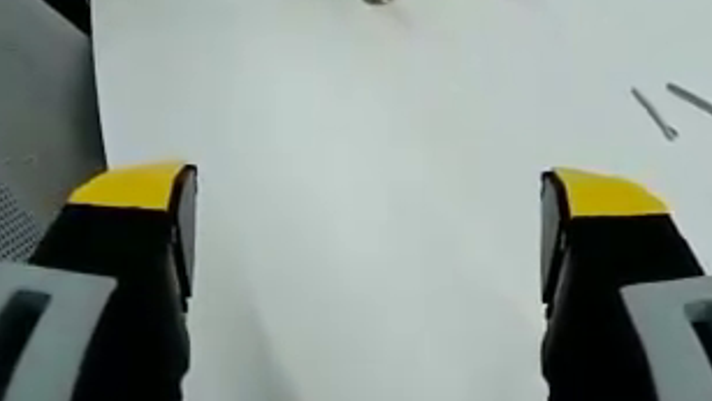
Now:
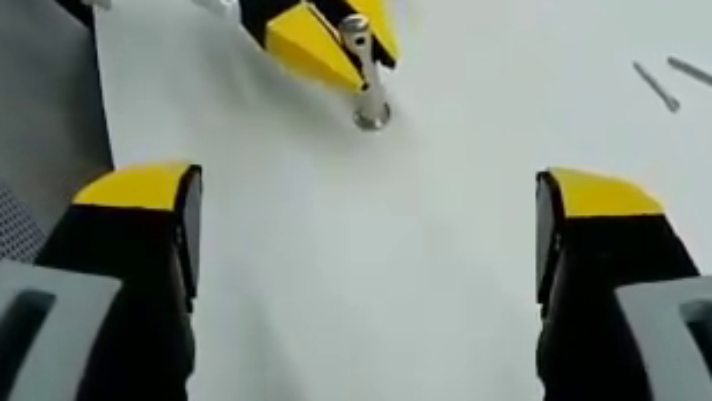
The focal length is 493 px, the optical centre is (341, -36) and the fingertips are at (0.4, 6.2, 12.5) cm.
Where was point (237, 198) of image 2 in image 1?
[233, 202]
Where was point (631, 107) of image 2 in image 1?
[627, 133]
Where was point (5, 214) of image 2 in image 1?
[2, 219]
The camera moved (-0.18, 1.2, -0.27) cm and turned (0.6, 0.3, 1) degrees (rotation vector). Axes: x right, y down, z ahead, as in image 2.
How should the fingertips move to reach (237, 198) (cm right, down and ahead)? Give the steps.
In image 1: (233, 202)
Lens distortion: too large to triangulate
Depth ≈ 21.0 cm
Right of the camera ≈ -4.9 cm
Down from the camera ≈ 11.0 cm
Offset = (right, down, depth) - fingertips = (-4.9, 11.0, 21.0) - (0.4, 6.2, 12.5) = (-5.3, 4.8, 8.5) cm
Between the fingers? no
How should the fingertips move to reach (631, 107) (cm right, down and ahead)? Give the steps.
In image 1: (627, 133)
Lens distortion: too large to triangulate
Depth ≈ 21.0 cm
Right of the camera ≈ 14.6 cm
Down from the camera ≈ 7.2 cm
Offset = (right, down, depth) - fingertips = (14.6, 7.2, 21.0) - (0.4, 6.2, 12.5) = (14.2, 1.0, 8.5) cm
Between the fingers? no
